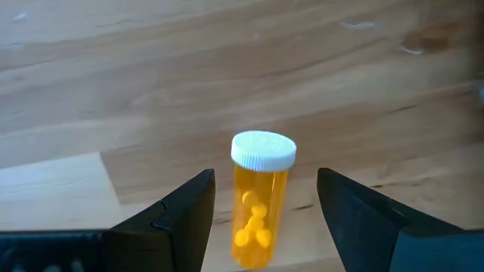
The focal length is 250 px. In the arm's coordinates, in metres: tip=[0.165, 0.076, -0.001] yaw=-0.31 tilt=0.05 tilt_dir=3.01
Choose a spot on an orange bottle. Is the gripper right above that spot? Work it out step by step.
Orange bottle: pixel (262, 153)
Where the gripper would land: (270, 175)
Offset right in the picture ≈ -0.004 m
Offset up in the picture ≈ 0.016 m
Picture right, in the arm's axes = (cos(yaw), sin(yaw)) = (cos(-0.31), sin(-0.31)) = (0.952, -0.305)
Picture up, in the arm's axes = (-sin(yaw), cos(yaw)) = (0.305, 0.952)
Move = offset right × picture right + offset up × picture up = -0.004 × (0.952, -0.305) + 0.016 × (0.305, 0.952) = (0.001, 0.016) m
Goal = tip + move = (0.165, 0.076) + (0.001, 0.016) = (0.166, 0.092) m
Length of the move = √(0.001² + 0.016²) = 0.016 m
Lined up (within 0.02 m)? 0.016 < 0.02, so yes
